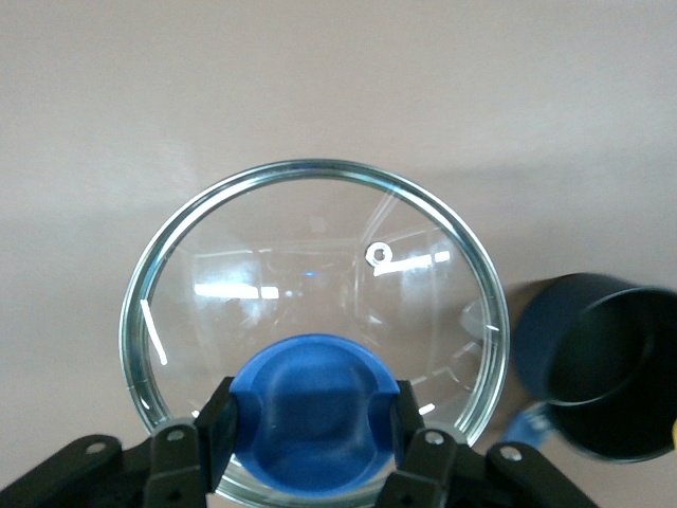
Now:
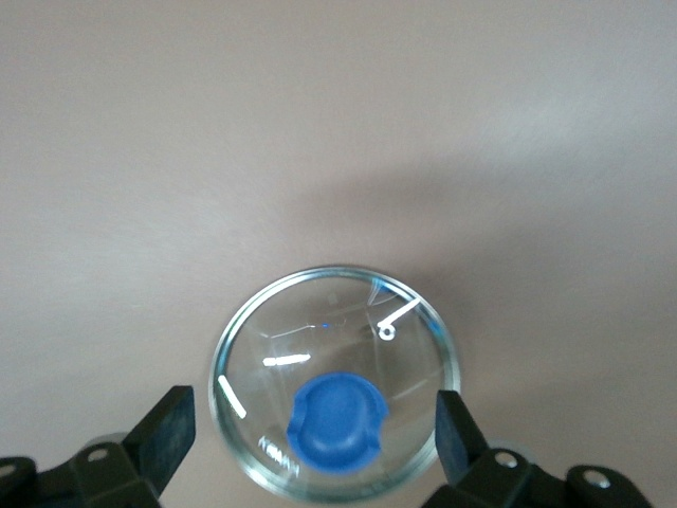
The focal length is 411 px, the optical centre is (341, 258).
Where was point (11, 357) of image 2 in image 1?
out of view
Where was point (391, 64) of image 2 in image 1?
[174, 113]
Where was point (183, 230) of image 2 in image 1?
[17, 201]
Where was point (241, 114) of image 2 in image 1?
[65, 129]
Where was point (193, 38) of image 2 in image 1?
[34, 69]
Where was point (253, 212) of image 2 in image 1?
[67, 197]
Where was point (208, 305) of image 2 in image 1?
[31, 254]
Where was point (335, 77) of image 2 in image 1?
[133, 116]
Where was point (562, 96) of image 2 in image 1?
[292, 156]
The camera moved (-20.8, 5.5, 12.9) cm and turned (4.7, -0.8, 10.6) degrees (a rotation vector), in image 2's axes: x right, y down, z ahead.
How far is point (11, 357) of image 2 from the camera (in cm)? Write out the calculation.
Same point in image 1: out of view, so can't triangulate
Depth ≈ 27.9 cm
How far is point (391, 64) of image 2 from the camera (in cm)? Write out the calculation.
Same point in image 1: (174, 113)
Lens distortion: small
Without the rotation = (174, 113) rotated by (-4.7, 0.8, -10.6) degrees = (164, 182)
Disparity in x = 164 − 391 = -227 px
Pixels from centre = 164 − 341 = -177 px
Depth = (focal length × move right − pixels from centre × move ahead) ÷ disparity = (411 × (-20.8) − (-177) × 12.9) ÷ (-227) = (-8548.8 − (-2283.3)) ÷ (-227) = -6265.5 ÷ (-227) = 27.6 cm
